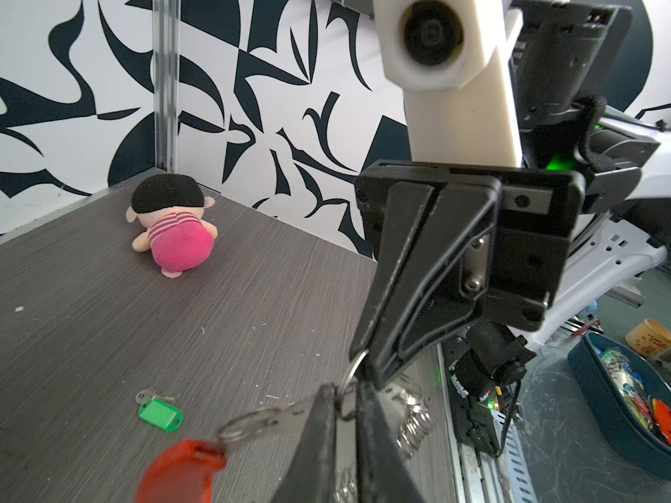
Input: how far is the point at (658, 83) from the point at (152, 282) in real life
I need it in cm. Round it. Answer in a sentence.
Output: The vector from the point at (152, 282) to the point at (658, 83) has a length of 94cm.
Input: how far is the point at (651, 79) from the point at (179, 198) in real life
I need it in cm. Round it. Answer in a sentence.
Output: The vector from the point at (179, 198) to the point at (651, 79) has a length of 87cm.
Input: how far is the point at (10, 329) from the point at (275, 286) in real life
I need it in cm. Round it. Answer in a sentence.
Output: The vector from the point at (275, 286) to the point at (10, 329) has a length of 33cm.
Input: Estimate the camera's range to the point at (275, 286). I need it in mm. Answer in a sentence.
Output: In camera coordinates, the point at (275, 286) has a depth of 535mm.
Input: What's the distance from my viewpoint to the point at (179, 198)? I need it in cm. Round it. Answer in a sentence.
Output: The z-distance from the camera to the point at (179, 198) is 50cm.
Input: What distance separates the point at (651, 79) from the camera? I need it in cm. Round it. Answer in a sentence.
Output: From the lens, the point at (651, 79) is about 48cm away.
